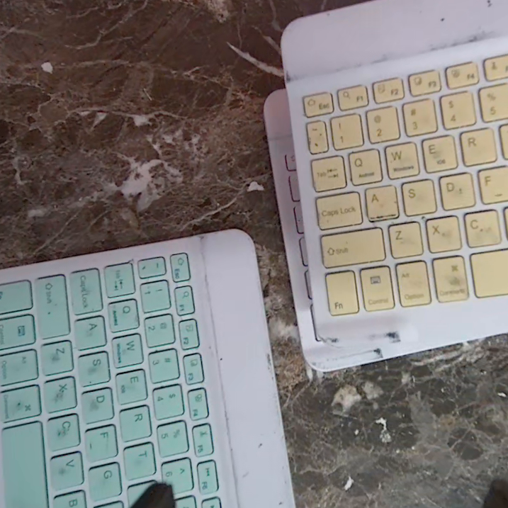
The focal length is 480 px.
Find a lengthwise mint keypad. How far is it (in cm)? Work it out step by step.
Location: (107, 407)
Opposite edges: (5, 485), (217, 463)
Apparent span = √((217 − 5)² + (485 − 463)²) = 213 px
Actual span ≈ 10.0 cm
Distance = focal length × actual span / apparent span = 480 × 10.0 / 213 = 22.5 cm
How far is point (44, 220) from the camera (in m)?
0.260
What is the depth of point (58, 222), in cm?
26.1
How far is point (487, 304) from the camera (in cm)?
21.1
